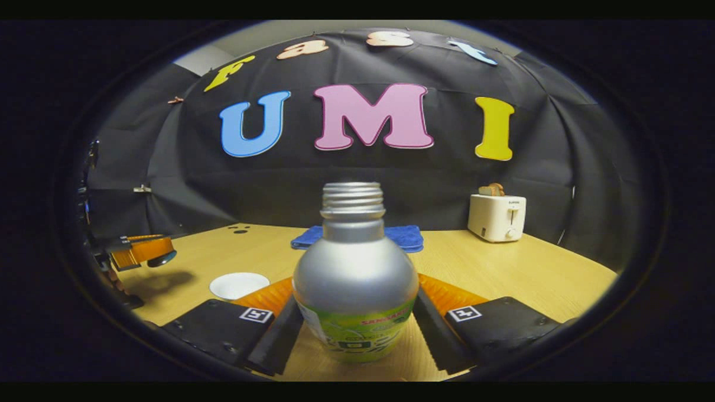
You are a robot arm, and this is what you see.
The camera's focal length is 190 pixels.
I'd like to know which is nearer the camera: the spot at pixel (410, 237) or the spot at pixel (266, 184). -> the spot at pixel (410, 237)
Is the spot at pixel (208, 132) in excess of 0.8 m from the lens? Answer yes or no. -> no
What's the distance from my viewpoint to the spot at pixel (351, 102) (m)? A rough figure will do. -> 0.52 m
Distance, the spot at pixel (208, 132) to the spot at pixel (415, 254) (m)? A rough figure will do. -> 0.82 m
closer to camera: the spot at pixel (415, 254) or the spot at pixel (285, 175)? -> the spot at pixel (415, 254)
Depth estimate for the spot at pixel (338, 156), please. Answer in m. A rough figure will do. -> 0.58 m
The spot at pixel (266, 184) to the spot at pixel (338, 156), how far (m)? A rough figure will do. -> 0.28 m
